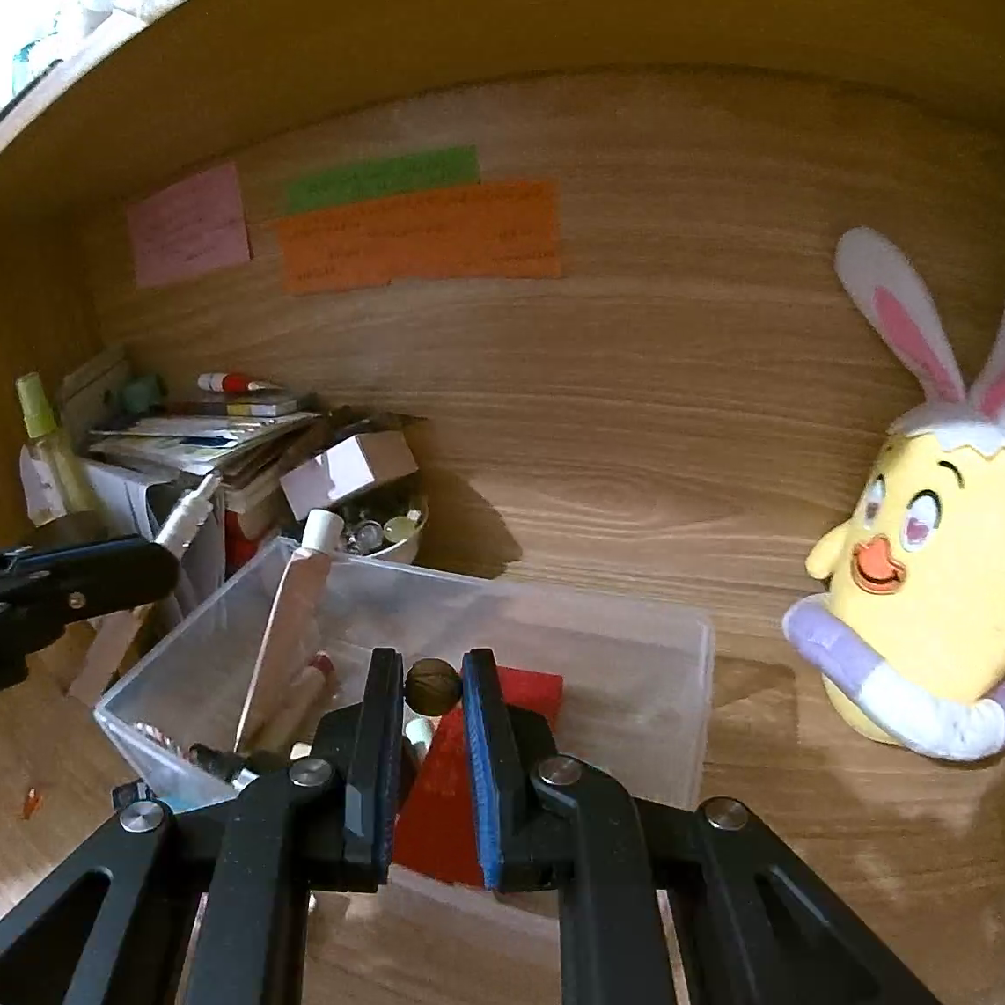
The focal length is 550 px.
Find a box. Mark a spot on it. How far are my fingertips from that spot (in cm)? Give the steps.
Where the fingertips would meet: pixel (429, 684), depth ~ 12.9 cm
Box: pixel (358, 463), depth ~ 34.9 cm
Forward = object depth - fingertip depth = 34.9 - 12.9 = 22.0 cm
Right of the fingertips ~ -4.4 cm
Down from the fingertips ~ -8.2 cm
Straight-line distance = sqrt(forward**2 + right**2 + down**2) = sqrt(22.0**2 + (-4.4)**2 + (-8.2)**2) = 23.9 cm
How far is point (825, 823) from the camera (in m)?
0.189
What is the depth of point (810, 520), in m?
0.304
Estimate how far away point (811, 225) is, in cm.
21.5
